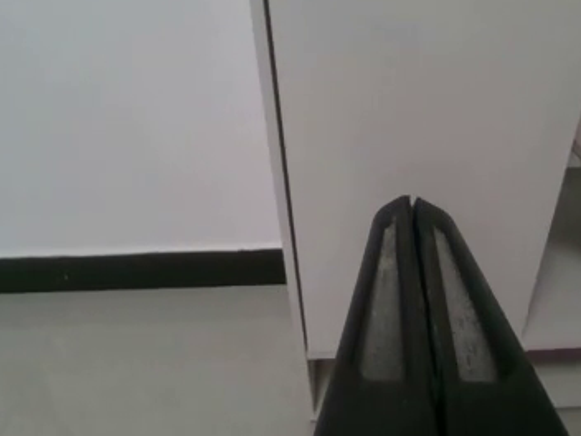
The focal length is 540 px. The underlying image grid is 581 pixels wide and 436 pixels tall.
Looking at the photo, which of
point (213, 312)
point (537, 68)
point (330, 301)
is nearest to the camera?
point (537, 68)

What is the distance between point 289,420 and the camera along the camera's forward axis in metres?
0.651

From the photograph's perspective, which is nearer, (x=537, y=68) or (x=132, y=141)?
(x=537, y=68)

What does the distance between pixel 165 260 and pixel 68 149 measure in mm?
193

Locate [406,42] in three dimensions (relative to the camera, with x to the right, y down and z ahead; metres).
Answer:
(0.076, -0.114, 0.349)

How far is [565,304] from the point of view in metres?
0.576

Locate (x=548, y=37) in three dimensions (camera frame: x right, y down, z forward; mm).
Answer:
(170, -120, 342)

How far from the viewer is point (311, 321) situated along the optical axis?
50.7 centimetres

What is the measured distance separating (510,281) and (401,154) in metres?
0.176

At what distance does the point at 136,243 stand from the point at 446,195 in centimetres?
50.8

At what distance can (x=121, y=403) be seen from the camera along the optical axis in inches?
27.51

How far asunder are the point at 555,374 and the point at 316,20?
526mm

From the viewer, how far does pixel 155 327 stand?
78.1 centimetres

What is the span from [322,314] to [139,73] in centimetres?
35.4

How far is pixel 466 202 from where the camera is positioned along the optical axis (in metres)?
0.423

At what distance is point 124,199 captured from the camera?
29.74 inches

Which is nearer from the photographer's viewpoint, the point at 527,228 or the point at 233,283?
the point at 527,228

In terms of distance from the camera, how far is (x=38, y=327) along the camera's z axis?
807 millimetres

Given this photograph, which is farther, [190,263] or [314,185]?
[190,263]

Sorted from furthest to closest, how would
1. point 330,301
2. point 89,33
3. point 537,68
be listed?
point 89,33 → point 330,301 → point 537,68

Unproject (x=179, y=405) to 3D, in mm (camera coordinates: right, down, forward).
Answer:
(-135, 232, 685)

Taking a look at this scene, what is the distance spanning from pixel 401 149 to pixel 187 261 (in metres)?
0.478

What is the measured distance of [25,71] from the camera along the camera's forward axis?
66.2cm
